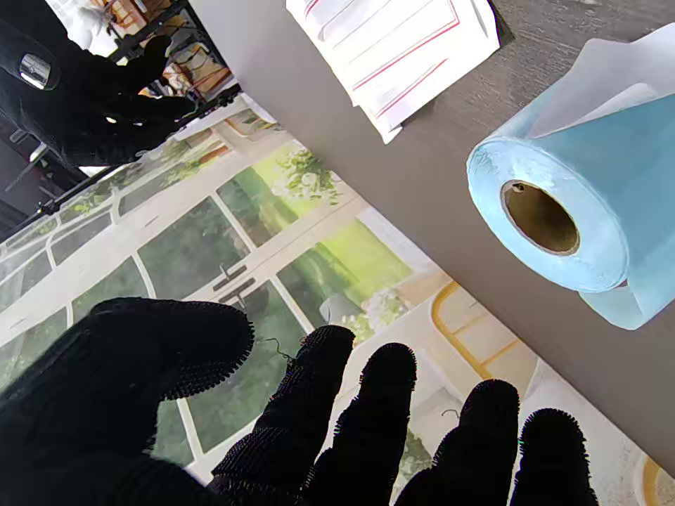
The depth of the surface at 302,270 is 641 mm.
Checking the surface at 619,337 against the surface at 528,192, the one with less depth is the surface at 528,192.
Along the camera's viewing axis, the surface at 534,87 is 216 mm out.
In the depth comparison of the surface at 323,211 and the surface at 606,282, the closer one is the surface at 606,282.
